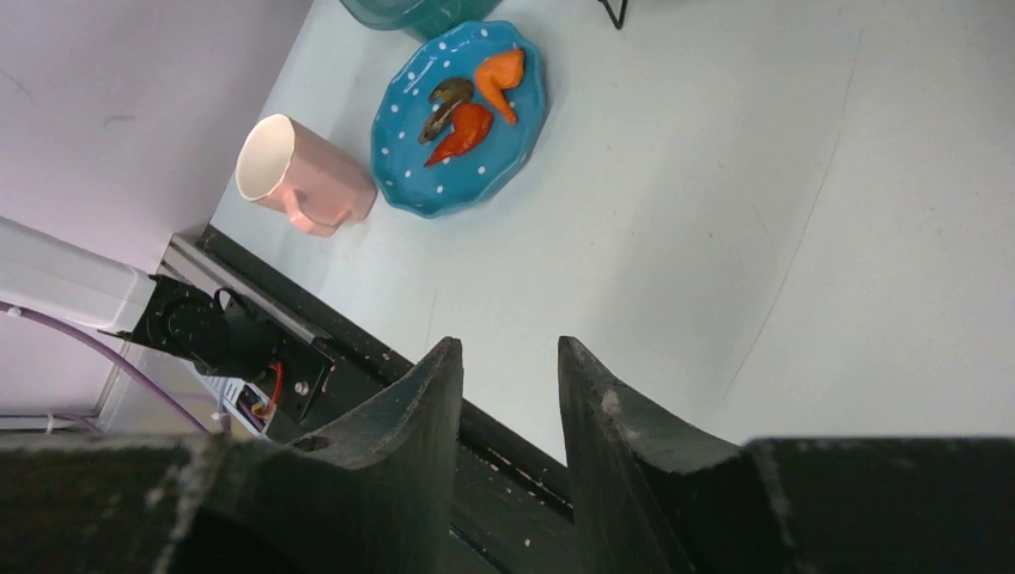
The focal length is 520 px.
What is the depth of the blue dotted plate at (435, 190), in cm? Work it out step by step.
Physical size ≈ 19.4 cm
Edge pixels: (386, 197), (530, 44)
Size in pixels = sqrt((530 - 386)^2 + (197 - 44)^2) = 210 px
Distance = focal length * physical size / size in pixels = 520 * 19.4 / 210 = 48.0 cm
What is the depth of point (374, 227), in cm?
52.9
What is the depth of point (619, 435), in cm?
7.8
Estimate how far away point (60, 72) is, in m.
0.583
